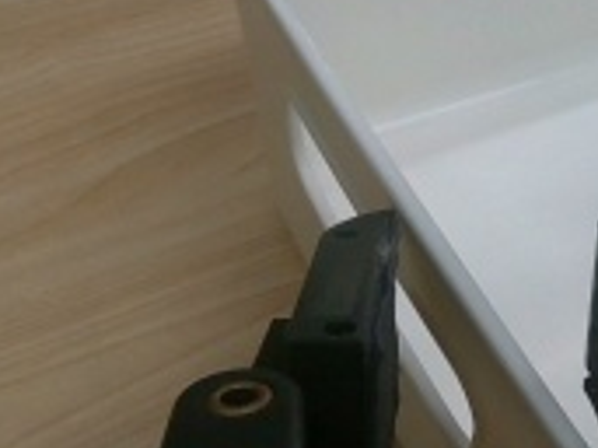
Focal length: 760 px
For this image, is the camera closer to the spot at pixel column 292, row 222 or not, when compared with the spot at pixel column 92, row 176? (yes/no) yes
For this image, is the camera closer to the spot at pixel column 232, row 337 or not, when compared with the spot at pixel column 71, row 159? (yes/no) yes
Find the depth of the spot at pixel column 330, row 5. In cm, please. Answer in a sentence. Looking through the camera, the spot at pixel column 330, row 5 is about 20.7 cm away.
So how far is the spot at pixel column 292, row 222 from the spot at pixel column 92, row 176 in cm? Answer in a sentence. The actual distance between the spot at pixel column 292, row 222 and the spot at pixel column 92, row 176 is close to 6.7 cm.
